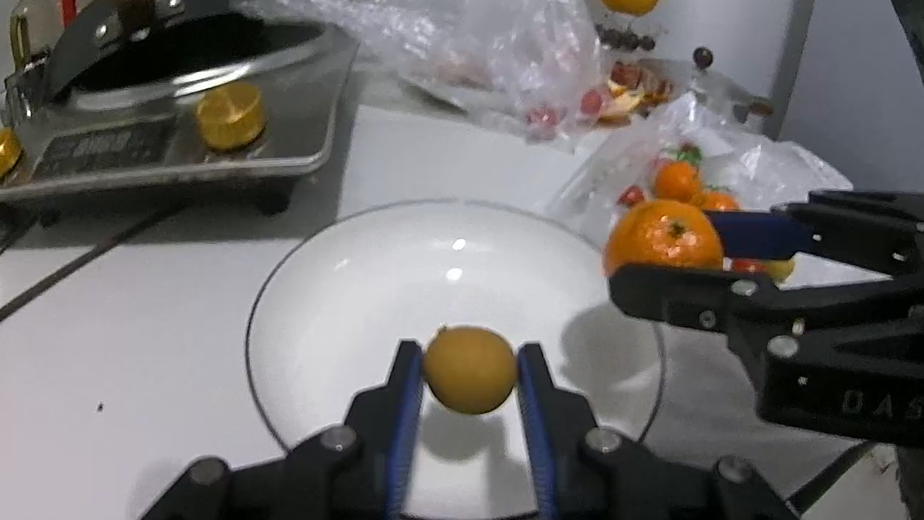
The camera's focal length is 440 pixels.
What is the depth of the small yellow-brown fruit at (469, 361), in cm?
11.7
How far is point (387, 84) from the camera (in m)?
0.52
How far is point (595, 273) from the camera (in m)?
0.22
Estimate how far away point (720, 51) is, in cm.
75.5
